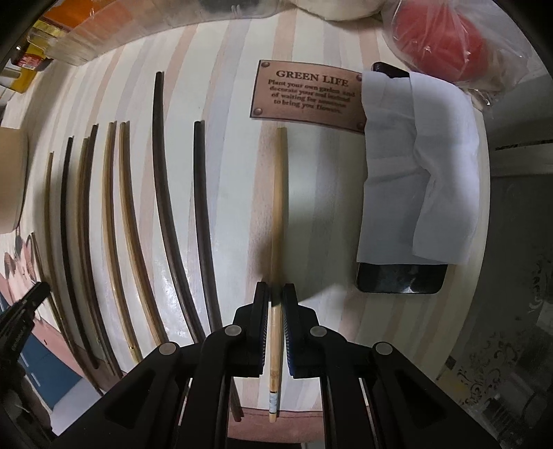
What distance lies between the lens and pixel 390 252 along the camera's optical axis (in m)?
0.103

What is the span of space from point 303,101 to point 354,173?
49 mm

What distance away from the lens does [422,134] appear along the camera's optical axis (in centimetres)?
8.7

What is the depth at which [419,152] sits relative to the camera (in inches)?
3.53

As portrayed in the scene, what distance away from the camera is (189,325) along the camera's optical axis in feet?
0.392

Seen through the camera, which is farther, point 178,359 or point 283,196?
point 283,196

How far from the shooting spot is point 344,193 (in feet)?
0.352

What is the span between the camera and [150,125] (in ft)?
0.344

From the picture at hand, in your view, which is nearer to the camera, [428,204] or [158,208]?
[428,204]

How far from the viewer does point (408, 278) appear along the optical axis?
0.348ft

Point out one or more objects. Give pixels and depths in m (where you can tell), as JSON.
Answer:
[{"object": "white paper sheet", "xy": [418, 173], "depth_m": 0.093}, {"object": "plastic bag", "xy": [441, 38]}, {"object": "black phone", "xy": [401, 282], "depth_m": 0.107}]

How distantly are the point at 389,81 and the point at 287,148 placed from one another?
0.077m

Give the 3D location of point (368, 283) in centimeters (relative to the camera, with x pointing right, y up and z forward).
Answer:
(5.2, -2.7, 10.9)

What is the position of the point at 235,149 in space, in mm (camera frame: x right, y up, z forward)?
(-21, 45, 106)

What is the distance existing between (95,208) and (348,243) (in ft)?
0.559

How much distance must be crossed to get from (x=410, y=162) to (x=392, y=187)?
0.74 inches

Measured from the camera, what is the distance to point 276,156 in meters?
0.105
